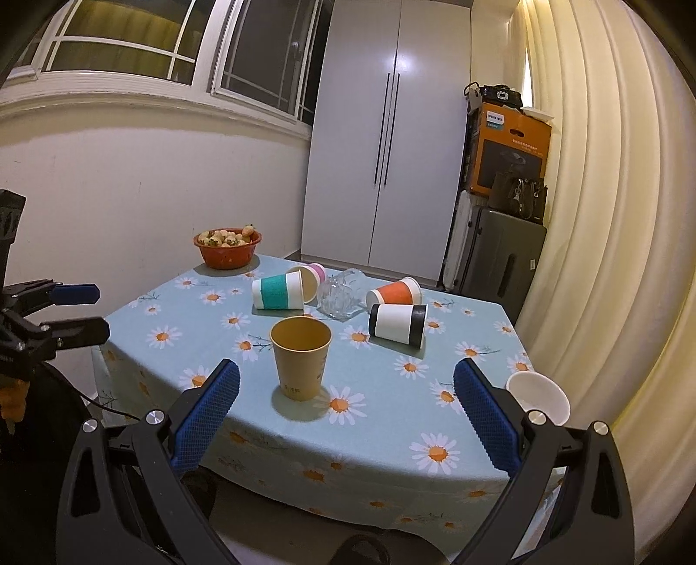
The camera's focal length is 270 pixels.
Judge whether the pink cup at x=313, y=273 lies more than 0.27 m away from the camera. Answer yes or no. yes
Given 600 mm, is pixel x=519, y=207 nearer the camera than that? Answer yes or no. no
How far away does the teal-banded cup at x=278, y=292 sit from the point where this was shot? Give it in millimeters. Maybe 464 mm.
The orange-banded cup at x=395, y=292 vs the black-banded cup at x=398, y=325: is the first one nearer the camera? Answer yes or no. no
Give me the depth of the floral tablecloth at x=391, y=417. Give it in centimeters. I'd estimate 29.5 cm.
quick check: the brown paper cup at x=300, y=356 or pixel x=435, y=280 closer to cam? the brown paper cup at x=300, y=356
